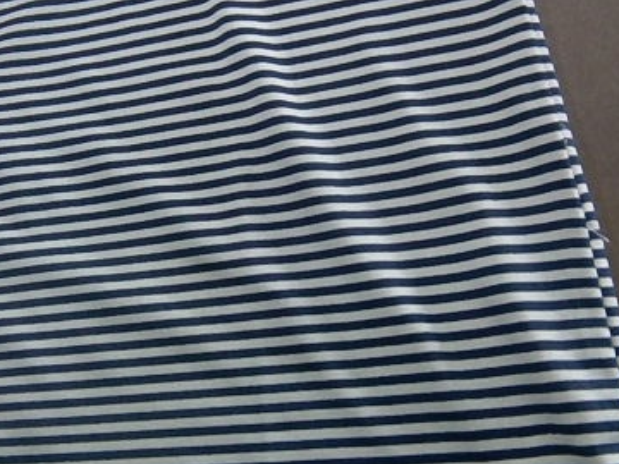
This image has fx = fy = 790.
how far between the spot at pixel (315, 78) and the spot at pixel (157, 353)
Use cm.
11.4 cm or so.

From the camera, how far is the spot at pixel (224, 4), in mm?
The camera is 300 mm from the spot at pixel (224, 4).

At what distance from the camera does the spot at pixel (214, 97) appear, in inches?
It's 11.7 in away.

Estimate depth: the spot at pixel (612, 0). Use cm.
That's 27.7 cm.

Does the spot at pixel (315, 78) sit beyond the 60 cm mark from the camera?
No.

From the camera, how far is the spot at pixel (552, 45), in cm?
Looks like 27.9 cm.

